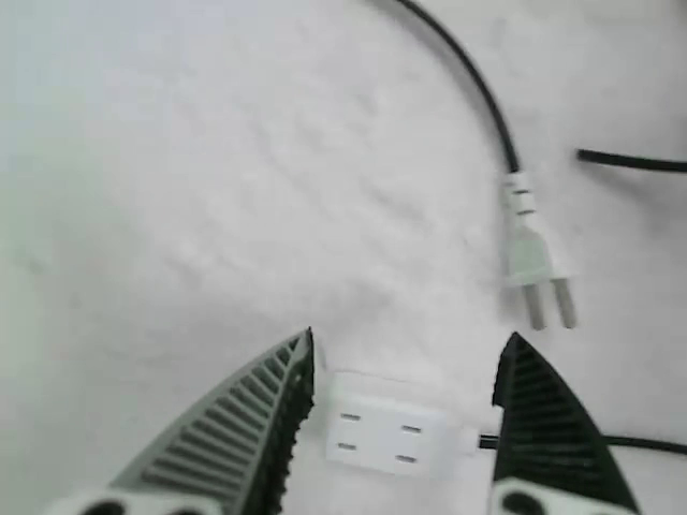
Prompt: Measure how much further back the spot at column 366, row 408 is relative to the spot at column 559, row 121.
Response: Just about 2.7 cm.

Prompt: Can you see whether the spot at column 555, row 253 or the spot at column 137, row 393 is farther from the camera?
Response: I think the spot at column 137, row 393.

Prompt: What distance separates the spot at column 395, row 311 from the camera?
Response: Its depth is about 18.6 cm.

